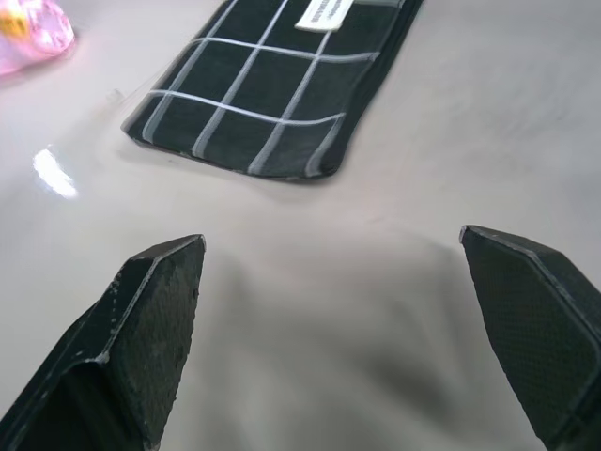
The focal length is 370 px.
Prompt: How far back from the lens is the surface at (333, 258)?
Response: 0.124 metres

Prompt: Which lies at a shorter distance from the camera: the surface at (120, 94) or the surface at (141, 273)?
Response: the surface at (141, 273)

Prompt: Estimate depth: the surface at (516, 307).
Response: 0.075 metres

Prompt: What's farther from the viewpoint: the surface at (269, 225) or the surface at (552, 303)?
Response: the surface at (269, 225)

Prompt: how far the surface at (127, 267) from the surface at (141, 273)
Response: 0.004 metres

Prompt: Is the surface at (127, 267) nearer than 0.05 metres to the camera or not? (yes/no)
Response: no

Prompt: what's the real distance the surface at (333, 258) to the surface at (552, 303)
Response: 0.069 metres

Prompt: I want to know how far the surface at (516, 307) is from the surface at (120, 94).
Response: 0.232 metres

